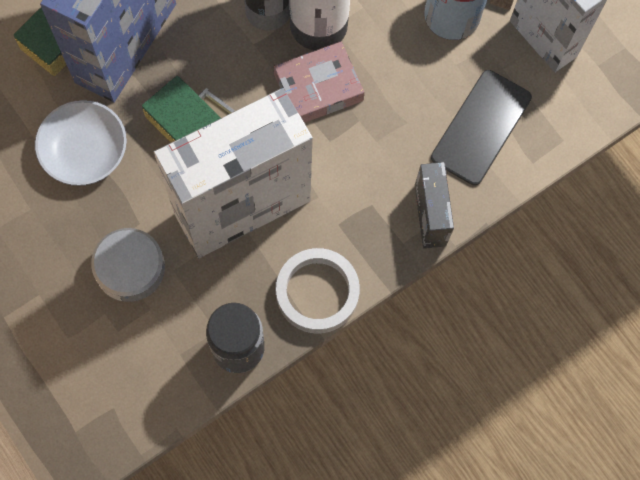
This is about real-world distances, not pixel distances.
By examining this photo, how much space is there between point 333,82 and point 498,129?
8.57 inches

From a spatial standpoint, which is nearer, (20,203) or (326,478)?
(20,203)

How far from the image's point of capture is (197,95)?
142.3 cm

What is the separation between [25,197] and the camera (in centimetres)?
141.8

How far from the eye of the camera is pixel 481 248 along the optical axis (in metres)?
2.103

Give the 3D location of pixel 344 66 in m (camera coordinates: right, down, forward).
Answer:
(0.031, -0.220, 1.448)

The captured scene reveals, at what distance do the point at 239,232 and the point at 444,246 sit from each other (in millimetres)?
253

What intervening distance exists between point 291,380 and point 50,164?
755 millimetres

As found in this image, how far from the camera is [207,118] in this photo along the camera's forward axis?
4.641 feet

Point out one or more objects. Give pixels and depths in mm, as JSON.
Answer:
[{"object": "box", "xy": [238, 172], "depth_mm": 1209}]

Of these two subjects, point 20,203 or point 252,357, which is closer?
point 252,357

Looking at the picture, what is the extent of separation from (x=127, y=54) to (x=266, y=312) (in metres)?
0.365

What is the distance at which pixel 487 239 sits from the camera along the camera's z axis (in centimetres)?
210.9

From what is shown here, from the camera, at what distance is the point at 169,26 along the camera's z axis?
1491 millimetres

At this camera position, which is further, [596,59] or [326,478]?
[326,478]

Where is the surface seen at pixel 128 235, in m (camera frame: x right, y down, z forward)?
(-0.230, -0.005, 1.370)

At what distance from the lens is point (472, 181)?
1.427 metres

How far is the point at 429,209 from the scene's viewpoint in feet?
4.409
